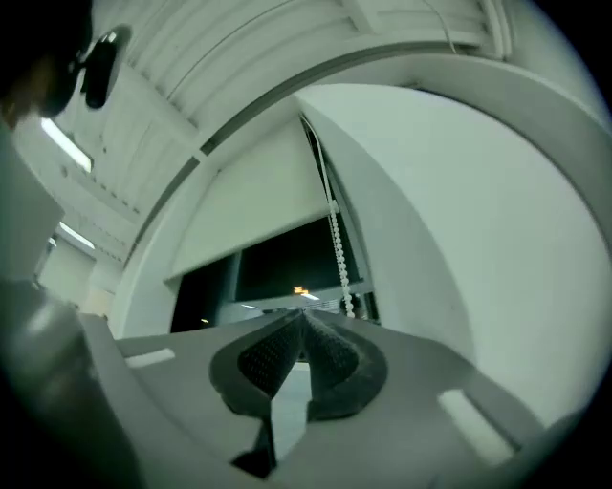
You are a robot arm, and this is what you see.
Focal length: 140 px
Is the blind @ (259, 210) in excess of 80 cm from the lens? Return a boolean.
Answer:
false
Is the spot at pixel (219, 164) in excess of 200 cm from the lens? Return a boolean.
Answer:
false
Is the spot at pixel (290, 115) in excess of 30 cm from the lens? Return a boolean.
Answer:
true
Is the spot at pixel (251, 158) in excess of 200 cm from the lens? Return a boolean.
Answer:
false
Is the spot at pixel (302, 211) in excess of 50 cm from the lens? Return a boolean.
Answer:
false
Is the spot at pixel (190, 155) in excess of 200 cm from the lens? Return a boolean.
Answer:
false
